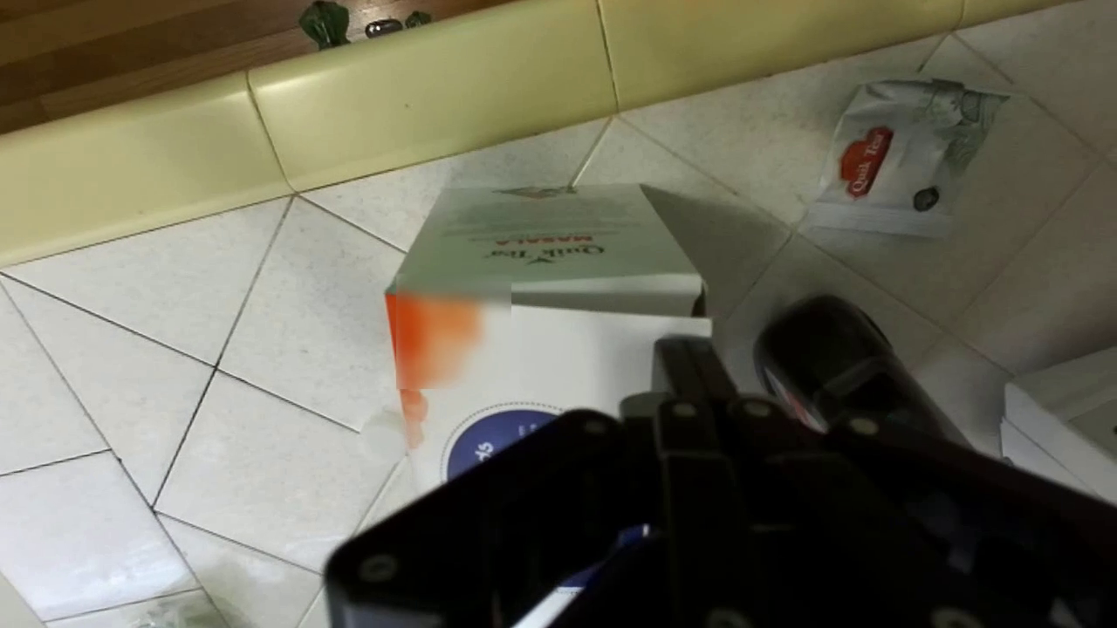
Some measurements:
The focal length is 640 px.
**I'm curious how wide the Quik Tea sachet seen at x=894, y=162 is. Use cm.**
approximately 6.5cm

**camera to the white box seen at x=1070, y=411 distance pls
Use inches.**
approximately 12.0in

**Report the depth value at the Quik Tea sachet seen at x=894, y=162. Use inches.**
approximately 11.8in

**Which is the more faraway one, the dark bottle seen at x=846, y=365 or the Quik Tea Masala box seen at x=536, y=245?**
the dark bottle

